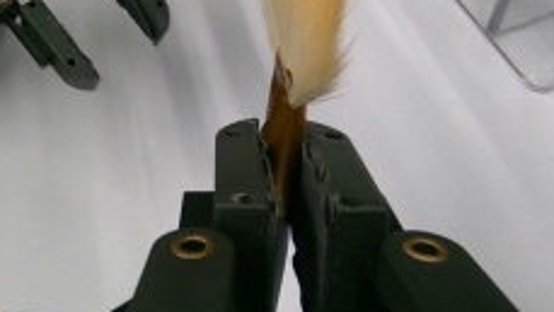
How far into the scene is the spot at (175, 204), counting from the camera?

approx. 27.2 centimetres

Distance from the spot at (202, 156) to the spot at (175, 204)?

approx. 3.1 centimetres

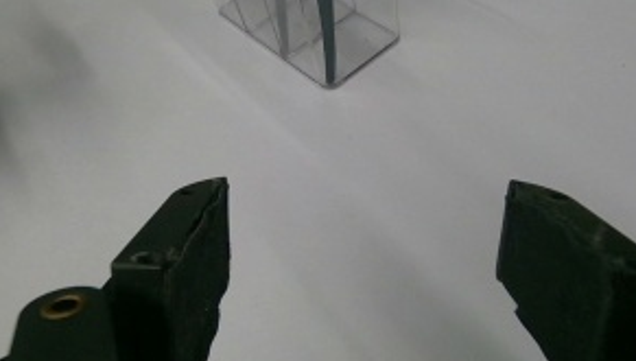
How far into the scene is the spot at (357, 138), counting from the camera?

approx. 24.8 centimetres

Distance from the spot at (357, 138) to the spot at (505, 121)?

approx. 7.4 centimetres

